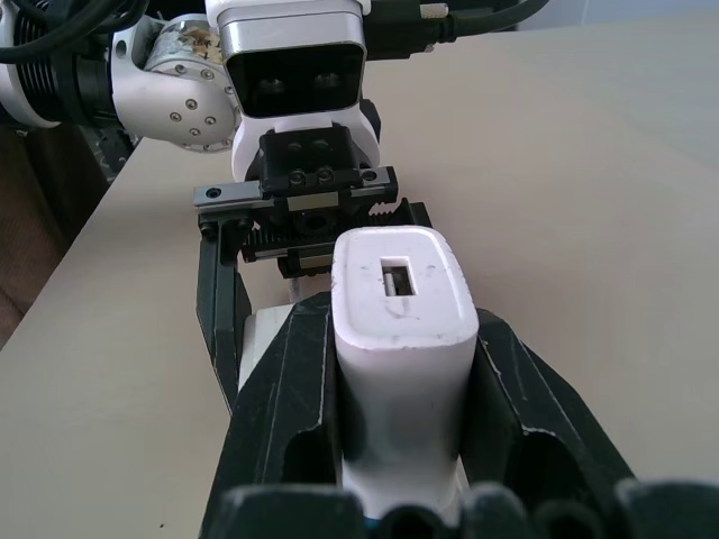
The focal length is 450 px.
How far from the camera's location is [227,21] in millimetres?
126

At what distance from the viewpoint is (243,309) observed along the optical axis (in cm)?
15.0

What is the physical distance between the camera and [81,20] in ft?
0.57

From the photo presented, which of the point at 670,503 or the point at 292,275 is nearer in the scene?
the point at 670,503

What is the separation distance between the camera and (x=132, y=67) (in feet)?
0.73

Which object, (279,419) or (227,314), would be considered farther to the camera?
(227,314)

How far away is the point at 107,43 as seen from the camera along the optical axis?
0.720 ft

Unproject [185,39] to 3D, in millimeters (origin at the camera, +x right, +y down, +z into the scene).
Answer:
(-85, -117, 224)

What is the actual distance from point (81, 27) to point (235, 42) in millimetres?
98

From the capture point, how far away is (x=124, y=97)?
0.739ft

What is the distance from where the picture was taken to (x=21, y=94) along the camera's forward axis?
0.748 feet

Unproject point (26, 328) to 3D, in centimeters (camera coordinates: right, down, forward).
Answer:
(-17.3, 3.2, 23.3)

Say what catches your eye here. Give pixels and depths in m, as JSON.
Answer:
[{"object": "charger", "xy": [399, 326], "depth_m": 0.068}]

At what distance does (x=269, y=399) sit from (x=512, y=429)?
34mm

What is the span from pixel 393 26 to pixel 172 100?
0.437 feet

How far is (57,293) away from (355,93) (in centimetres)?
21.4

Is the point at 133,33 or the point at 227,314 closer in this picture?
the point at 227,314

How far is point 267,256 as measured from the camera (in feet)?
0.57
